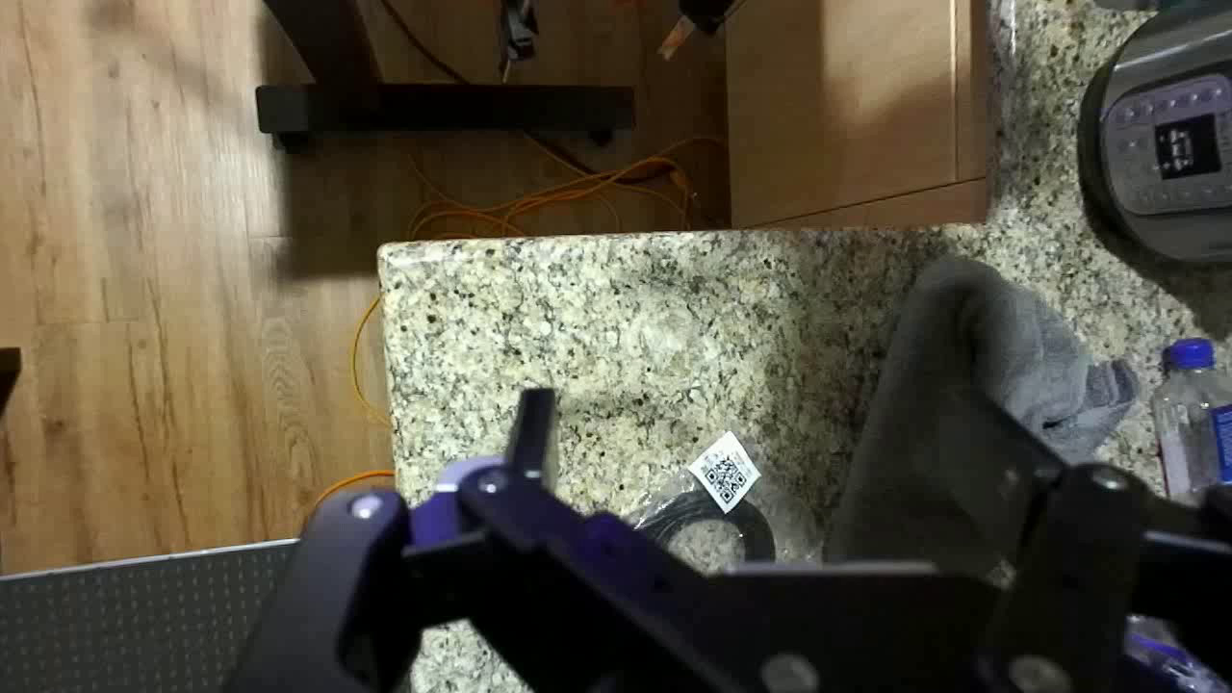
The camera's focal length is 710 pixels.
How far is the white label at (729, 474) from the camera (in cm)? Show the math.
True span ≈ 5.0 cm
Opposite edges: (708, 449), (745, 493)
Span in pixels = √((745 - 708)² + (493 - 449)²) = 57 px
Depth = focal length × true span / span in pixels = 710 × 5.0 / 57 = 62.3 cm
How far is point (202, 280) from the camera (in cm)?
127.0
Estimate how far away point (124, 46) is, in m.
1.21
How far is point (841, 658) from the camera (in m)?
0.08
